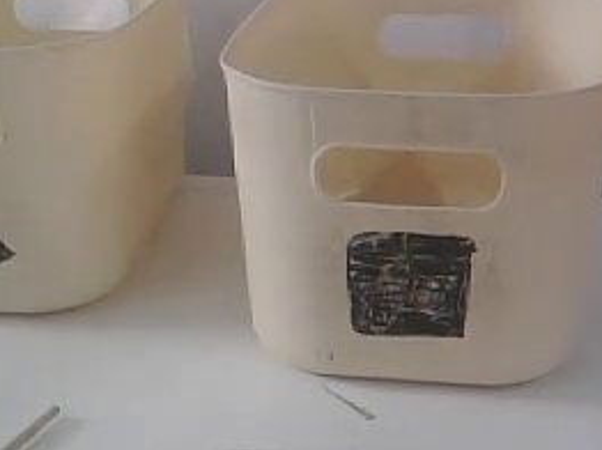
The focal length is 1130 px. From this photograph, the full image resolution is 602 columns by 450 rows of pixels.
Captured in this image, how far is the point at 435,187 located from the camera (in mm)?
496

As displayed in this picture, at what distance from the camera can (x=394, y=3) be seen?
68.8 cm

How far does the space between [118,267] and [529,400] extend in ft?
0.775

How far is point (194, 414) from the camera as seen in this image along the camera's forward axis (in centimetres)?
51.1

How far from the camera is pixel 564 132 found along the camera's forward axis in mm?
454

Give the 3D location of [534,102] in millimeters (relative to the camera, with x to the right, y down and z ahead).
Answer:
(91, -48, 444)

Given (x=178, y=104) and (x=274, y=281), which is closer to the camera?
(x=274, y=281)

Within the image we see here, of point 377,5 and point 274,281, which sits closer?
point 274,281

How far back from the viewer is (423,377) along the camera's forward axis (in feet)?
1.711

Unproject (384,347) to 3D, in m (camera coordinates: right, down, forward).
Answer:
(0.039, 0.056, 0.517)

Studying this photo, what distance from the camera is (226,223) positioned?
70.9cm

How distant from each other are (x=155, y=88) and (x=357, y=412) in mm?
241

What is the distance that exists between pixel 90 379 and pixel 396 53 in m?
0.294

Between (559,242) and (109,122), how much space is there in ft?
0.760

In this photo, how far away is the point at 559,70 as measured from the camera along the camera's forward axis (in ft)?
2.107

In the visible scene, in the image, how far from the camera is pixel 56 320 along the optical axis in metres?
0.599

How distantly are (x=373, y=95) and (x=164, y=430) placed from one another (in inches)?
6.92

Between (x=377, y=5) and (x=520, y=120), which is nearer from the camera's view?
(x=520, y=120)

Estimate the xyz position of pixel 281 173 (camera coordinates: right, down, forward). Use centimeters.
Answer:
(-0.8, -2.2, 47.7)

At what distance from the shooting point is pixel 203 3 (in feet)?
2.600

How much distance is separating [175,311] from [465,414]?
0.177 meters
